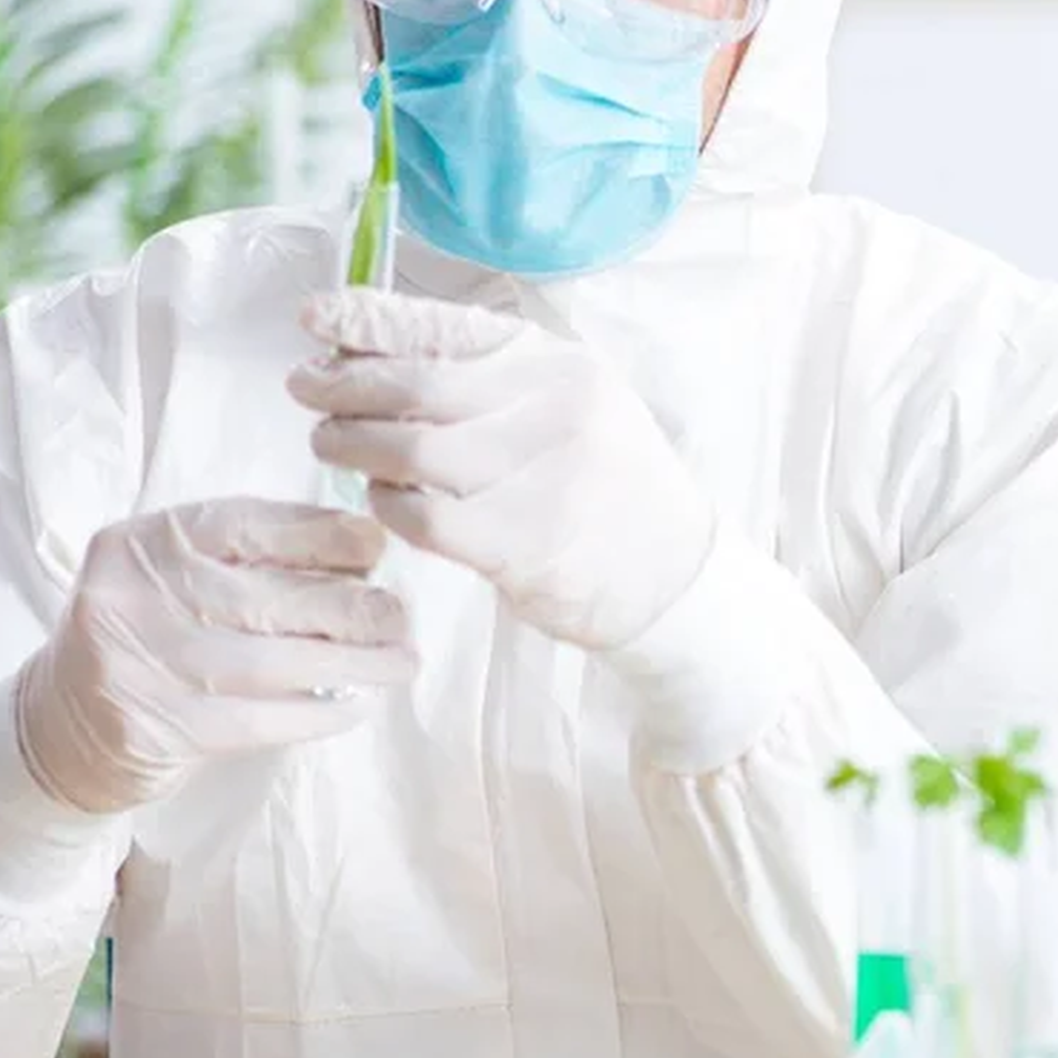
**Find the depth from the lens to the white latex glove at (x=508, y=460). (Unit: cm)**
139 cm

